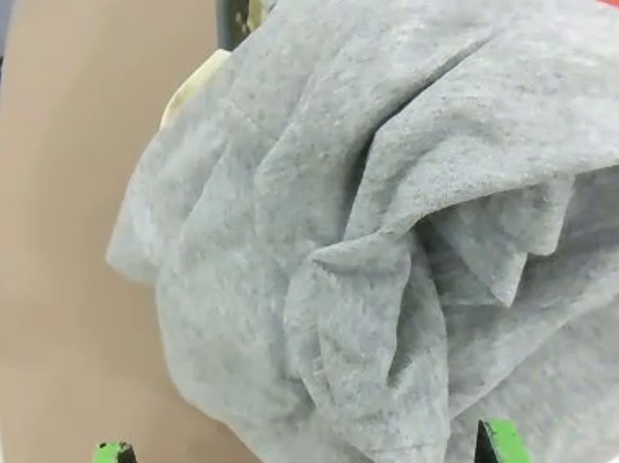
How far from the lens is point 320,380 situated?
178 millimetres

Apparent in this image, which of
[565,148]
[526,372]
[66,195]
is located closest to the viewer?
[565,148]

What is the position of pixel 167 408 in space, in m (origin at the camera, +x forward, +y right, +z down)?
(0.375, -0.095, 0.115)

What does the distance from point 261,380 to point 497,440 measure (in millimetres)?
123

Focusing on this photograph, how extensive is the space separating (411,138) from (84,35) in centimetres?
36.6

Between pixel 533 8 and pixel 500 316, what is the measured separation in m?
0.093

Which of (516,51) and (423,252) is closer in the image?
(516,51)

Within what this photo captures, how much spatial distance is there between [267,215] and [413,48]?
0.076 meters

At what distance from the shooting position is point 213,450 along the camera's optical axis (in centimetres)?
36.8

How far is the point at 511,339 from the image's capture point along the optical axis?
177mm

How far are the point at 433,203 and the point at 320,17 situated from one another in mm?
77

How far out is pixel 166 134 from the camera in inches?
9.54

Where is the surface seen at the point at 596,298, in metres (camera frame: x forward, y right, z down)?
(0.169, 0.089, 0.019)

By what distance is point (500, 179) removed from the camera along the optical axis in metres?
0.131

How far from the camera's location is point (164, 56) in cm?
41.3

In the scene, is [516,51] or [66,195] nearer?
[516,51]

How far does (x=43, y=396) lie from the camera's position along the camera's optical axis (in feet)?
1.265

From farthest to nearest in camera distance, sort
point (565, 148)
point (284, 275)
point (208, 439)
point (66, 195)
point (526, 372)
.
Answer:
point (66, 195)
point (208, 439)
point (284, 275)
point (526, 372)
point (565, 148)

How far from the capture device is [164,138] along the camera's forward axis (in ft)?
0.797

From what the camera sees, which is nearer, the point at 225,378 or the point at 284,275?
the point at 284,275

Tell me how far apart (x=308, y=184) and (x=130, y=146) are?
0.862ft

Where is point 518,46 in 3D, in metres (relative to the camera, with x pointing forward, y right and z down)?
(0.137, 0.051, -0.047)

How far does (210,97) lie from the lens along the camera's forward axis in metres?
0.236
